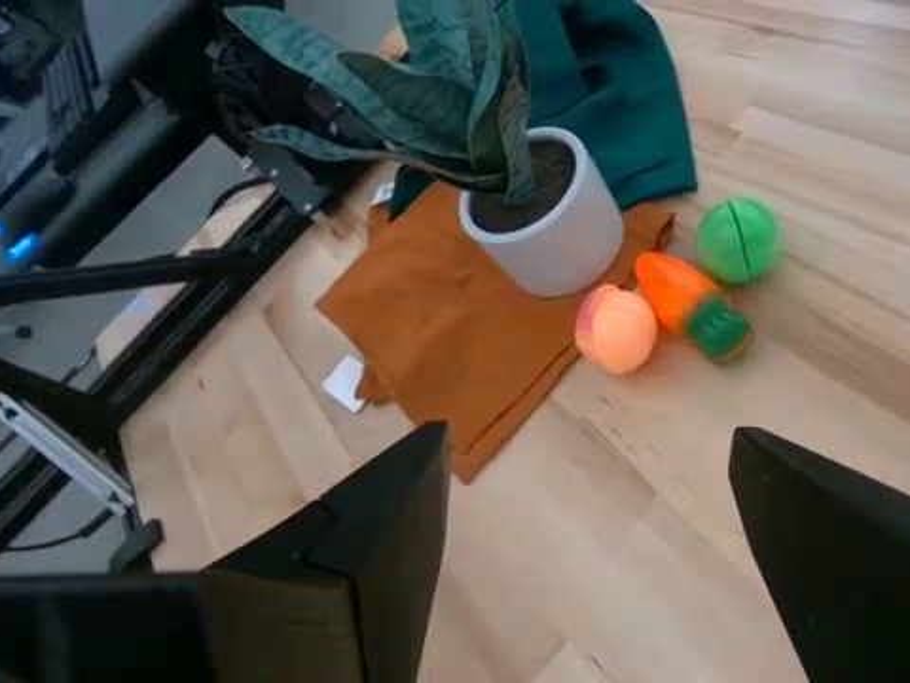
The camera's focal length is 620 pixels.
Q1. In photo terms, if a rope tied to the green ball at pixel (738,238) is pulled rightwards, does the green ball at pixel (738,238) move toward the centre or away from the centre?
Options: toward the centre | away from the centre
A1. away from the centre

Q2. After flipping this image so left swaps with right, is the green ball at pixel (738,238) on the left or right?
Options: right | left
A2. left

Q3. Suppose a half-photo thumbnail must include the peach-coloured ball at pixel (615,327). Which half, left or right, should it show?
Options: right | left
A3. right

